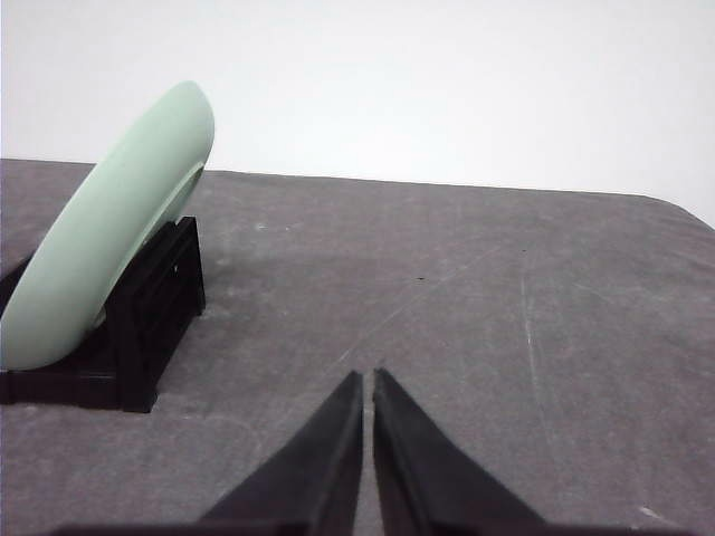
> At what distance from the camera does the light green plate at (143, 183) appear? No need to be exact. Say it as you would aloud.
Twenty-four centimetres.
